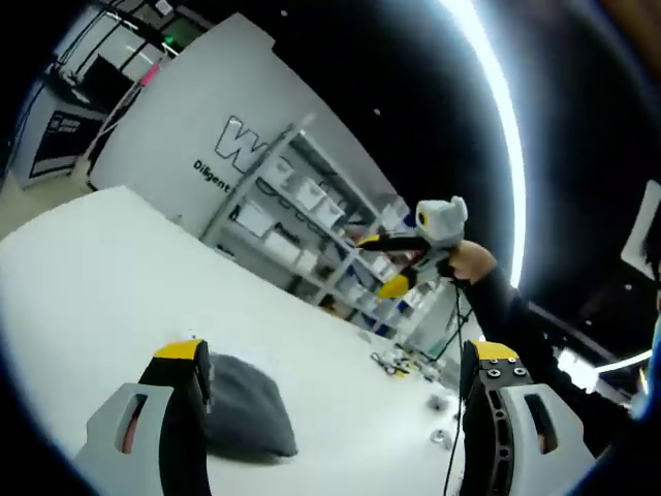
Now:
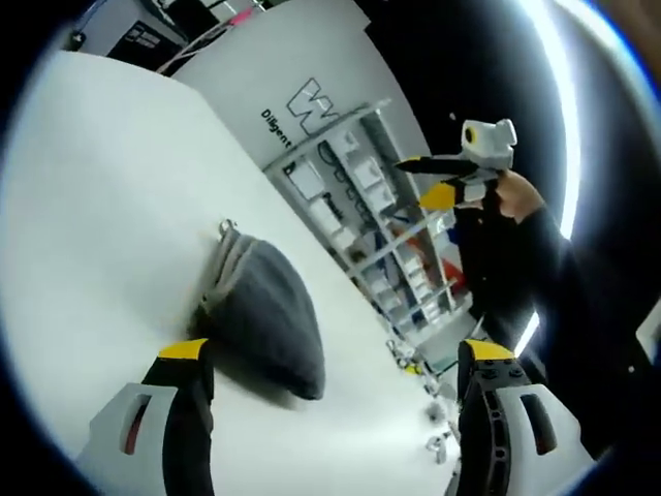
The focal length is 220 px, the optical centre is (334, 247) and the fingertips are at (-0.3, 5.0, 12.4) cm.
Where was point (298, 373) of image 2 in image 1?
[270, 448]
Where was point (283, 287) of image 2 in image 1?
[240, 391]
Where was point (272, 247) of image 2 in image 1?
[228, 358]
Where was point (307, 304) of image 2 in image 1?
[267, 389]
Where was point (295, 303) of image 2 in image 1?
[254, 398]
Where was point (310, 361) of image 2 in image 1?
[277, 438]
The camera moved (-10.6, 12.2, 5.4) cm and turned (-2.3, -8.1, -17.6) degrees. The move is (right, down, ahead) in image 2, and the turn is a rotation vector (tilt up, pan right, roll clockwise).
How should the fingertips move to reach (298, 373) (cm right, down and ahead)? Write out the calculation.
In image 1: (270, 448)
Lens distortion: too large to triangulate
Estimated depth ~ 17.6 cm
Right of the camera ~ -3.2 cm
Down from the camera ~ 11.5 cm
From the fingertips = (right, down, depth) - fingertips = (-3.2, 11.5, 17.6) - (-0.3, 5.0, 12.4) = (-2.9, 6.5, 5.2) cm
Is that point where the fingertips would close? no
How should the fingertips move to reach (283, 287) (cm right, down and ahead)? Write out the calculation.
In image 1: (240, 391)
Lens distortion: too large to triangulate
Estimated depth ~ 24.5 cm
Right of the camera ~ -5.8 cm
Down from the camera ~ 4.6 cm
From the fingertips = (right, down, depth) - fingertips = (-5.8, 4.6, 24.5) - (-0.3, 5.0, 12.4) = (-5.5, -0.4, 12.1) cm
Is that point where the fingertips would close? no
